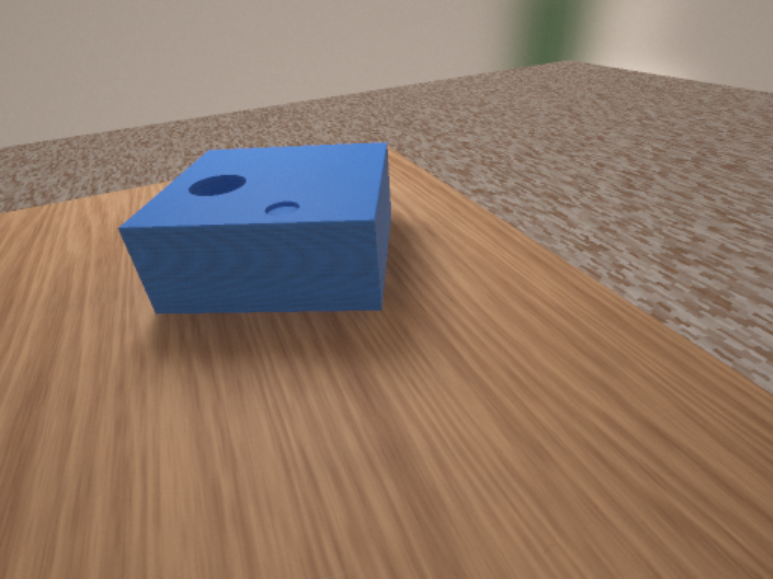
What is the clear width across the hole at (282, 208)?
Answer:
1in
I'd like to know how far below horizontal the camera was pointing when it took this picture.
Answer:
35°
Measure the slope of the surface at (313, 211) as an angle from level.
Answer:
0°
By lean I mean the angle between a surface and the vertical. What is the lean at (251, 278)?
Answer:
0°
